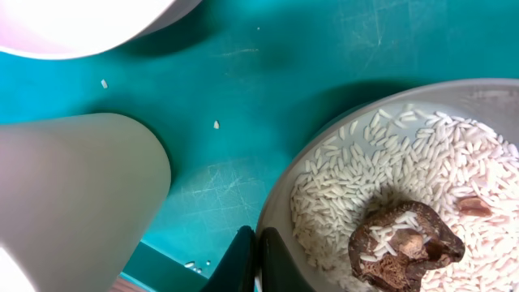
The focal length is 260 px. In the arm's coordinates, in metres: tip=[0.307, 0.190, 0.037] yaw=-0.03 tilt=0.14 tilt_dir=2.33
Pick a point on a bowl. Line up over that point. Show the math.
Bowl: at (480, 98)
Spot straight below the gripper: (265, 186)
Error right in the picture ~ 0.081 m
Error up in the picture ~ 0.048 m
Picture right, in the arm's axes = (cos(yaw), sin(yaw)) = (cos(-0.03), sin(-0.03)) = (1.000, -0.030)
Picture up, in the arm's axes = (-sin(yaw), cos(yaw)) = (0.030, 1.000)
Move = error right * picture right + error up * picture up = 0.081 * (1.000, -0.030) + 0.048 * (0.030, 1.000) = (0.082, 0.046) m
Target = tip + move = (0.307, 0.190) + (0.082, 0.046) = (0.389, 0.236) m
Length of the move = sqrt(0.082**2 + 0.046**2) = 0.094 m
Already lined up (within 0.02 m)? 0.094 >= 0.02, so no
